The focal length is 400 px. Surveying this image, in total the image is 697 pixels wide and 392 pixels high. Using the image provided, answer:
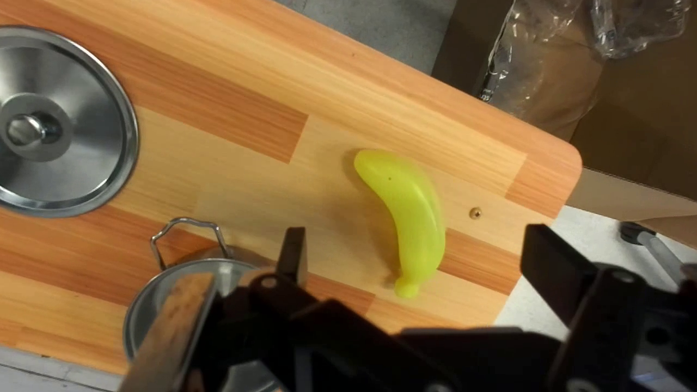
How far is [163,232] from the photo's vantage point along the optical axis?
0.214m

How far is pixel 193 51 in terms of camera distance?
0.211 m

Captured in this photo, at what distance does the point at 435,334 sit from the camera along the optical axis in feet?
0.321

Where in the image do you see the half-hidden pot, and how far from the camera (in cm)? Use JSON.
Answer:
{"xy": [146, 308], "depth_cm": 23.0}

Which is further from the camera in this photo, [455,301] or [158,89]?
[455,301]

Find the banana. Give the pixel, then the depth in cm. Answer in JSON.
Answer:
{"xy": [413, 216], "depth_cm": 22.9}

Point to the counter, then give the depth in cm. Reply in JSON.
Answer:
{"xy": [234, 173], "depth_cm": 23.0}

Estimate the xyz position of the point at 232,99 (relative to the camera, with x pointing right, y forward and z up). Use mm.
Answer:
(-64, 219, 54)

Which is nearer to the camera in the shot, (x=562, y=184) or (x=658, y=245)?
(x=562, y=184)

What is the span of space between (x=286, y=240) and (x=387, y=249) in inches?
4.70

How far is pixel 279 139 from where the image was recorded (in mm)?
227

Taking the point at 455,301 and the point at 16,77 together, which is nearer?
the point at 16,77

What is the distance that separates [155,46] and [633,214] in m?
0.737

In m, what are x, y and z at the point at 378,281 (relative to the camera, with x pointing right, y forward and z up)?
(0.019, 0.259, -0.054)

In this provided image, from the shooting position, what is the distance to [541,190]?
0.254 m

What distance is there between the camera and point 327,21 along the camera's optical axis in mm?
775

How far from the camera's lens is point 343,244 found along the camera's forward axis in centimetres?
24.9

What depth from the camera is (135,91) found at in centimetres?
21.3

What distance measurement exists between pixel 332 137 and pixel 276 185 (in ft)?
0.142

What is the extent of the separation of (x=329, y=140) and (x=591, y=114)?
79.0 cm
